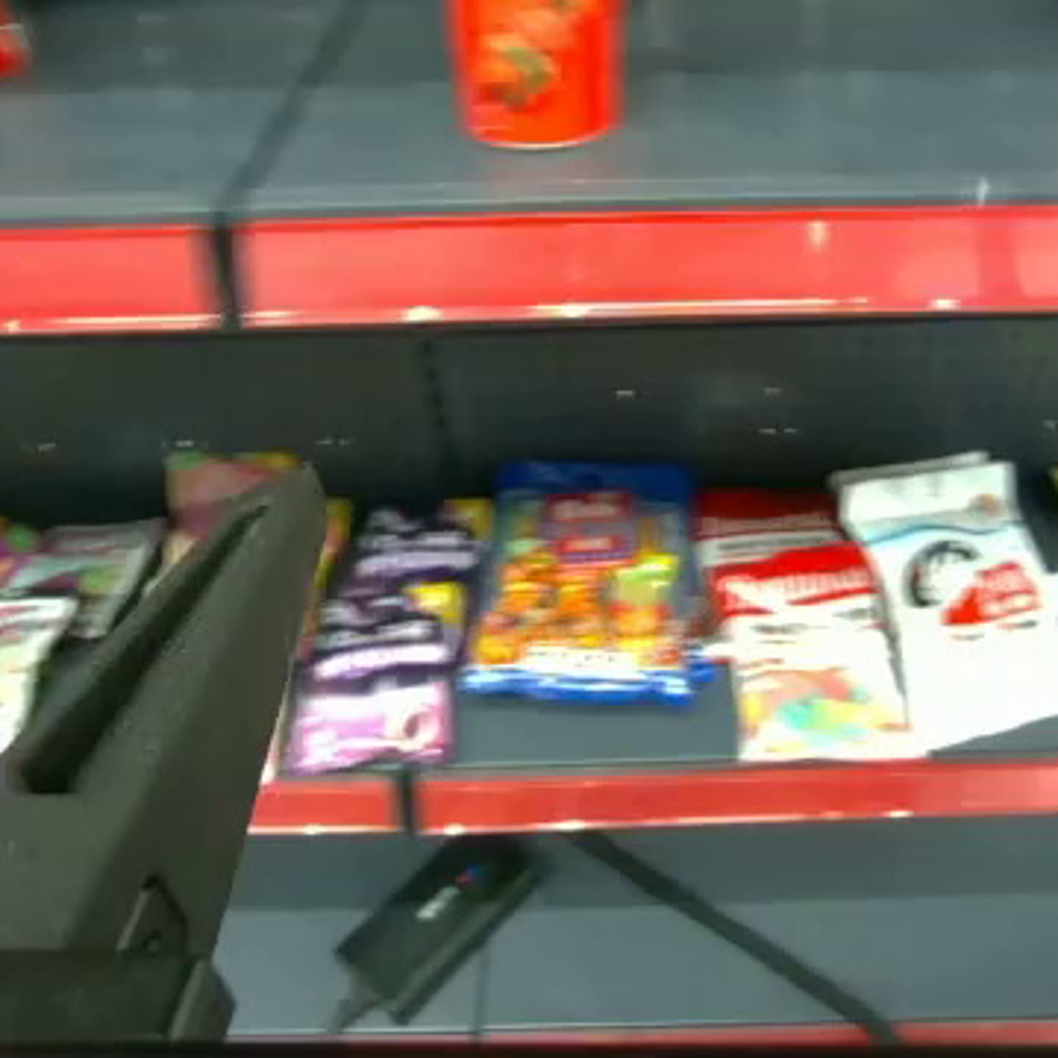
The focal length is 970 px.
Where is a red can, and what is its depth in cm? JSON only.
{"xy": [539, 69], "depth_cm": 39.2}
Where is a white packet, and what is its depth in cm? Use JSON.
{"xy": [959, 598], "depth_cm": 71.8}
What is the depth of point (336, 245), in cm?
37.6
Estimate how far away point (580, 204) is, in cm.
37.2
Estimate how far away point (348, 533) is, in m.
0.82
